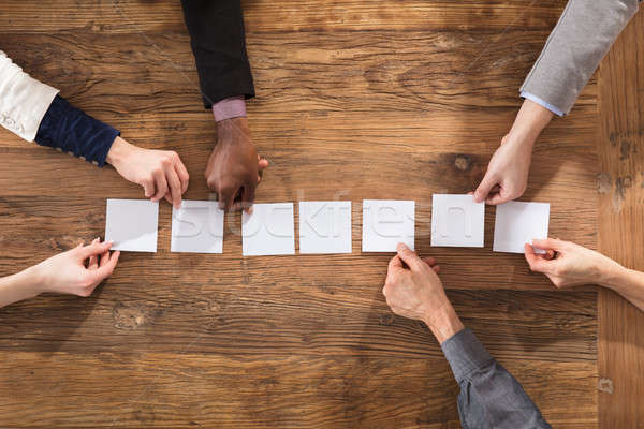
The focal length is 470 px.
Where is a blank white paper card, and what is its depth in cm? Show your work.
Location: (132, 224)
Endpoints: (107, 203), (156, 246)
Size in the image = √((156 - 107)² + (246 - 203)²) = 65 px
True size ≈ 10.5 cm
Depth = focal length × true size / size in the image = 470 × 10.5 / 65 = 75.9 cm
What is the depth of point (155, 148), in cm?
76.8
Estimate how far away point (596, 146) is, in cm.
76.6
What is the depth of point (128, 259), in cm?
76.7
